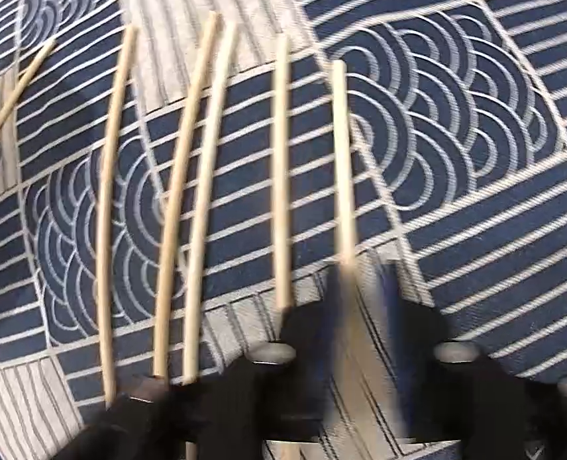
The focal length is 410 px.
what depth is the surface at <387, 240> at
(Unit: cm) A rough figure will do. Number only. 13
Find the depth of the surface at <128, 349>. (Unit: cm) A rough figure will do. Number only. 14
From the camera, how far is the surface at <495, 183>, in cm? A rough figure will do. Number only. 13
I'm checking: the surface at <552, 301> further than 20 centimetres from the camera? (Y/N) N.
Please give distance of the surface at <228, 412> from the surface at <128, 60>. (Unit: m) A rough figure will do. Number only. 0.15
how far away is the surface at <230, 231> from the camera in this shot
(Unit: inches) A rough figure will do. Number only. 6
